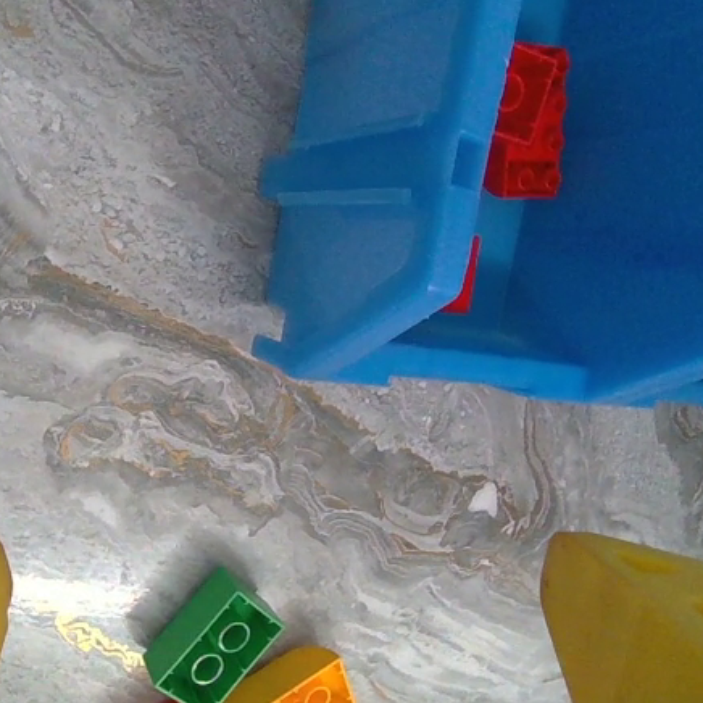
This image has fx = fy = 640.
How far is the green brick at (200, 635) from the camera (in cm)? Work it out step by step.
Real size: about 3.7 cm
Endpoints: (176, 615), (246, 674)
Size in pixels = sqrt((246 - 176)^2 + (674 - 615)^2) = 92 px
Depth = focal length * real size / size in pixels = 640 * 3.7 / 92 = 25.7 cm
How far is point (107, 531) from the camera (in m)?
0.246
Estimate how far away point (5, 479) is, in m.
0.226
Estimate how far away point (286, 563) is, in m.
0.284
